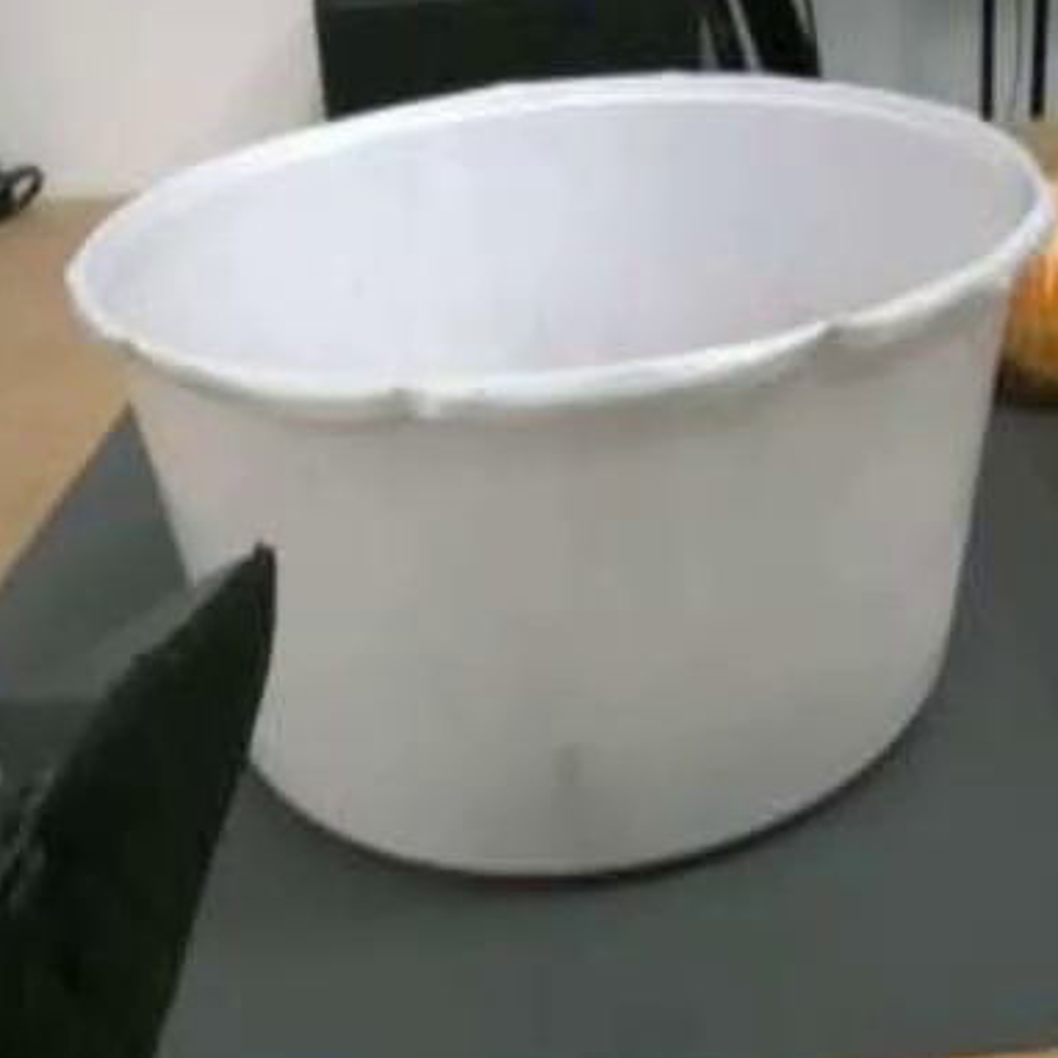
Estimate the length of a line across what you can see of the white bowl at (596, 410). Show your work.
Real span ~ 21.9 cm
Opposite edges: (525, 84), (693, 856)
Span in the image = sqrt((693 - 525)**2 + (856 - 84)**2) = 790 px
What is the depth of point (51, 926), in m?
0.089
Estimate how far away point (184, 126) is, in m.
0.824
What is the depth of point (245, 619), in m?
0.122
